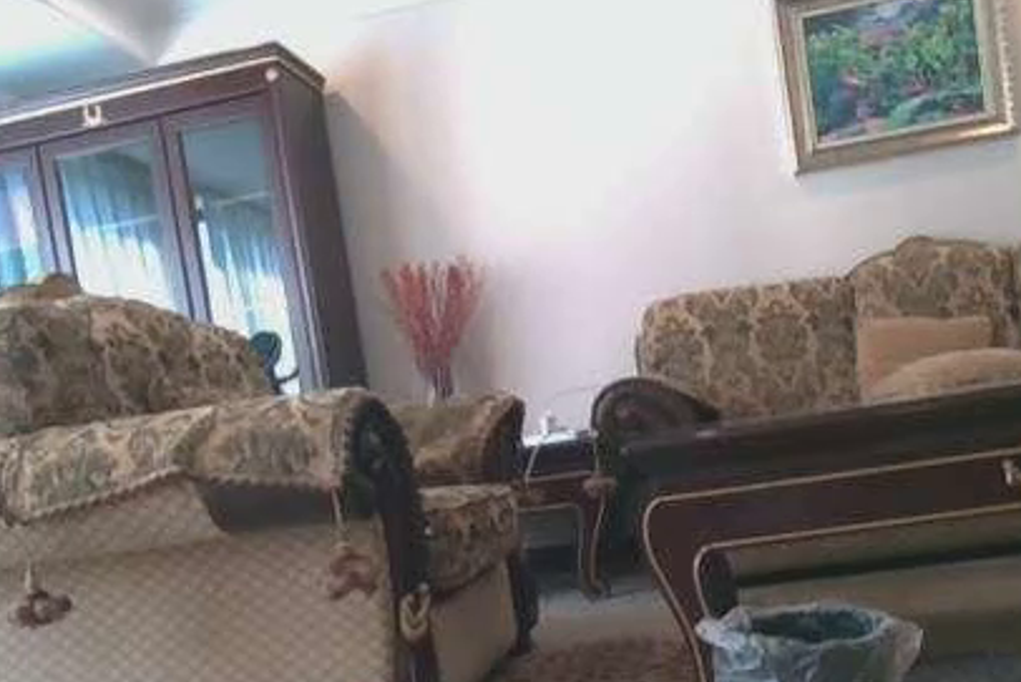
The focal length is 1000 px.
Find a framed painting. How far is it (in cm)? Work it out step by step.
Location: (899, 59)
Edges: (785, 83), (1007, 41)
Size in the image = √((1007 - 785)² + (83 - 41)²) = 226 px
Real size ≈ 79.2 cm
Distance = focal length · real size / size in the image = 1000 · 79.2 / 226 = 350.4 cm
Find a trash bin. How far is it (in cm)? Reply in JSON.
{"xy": [790, 663], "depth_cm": 114.6}
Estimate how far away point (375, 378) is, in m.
3.992
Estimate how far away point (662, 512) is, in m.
1.731
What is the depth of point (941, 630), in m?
2.137
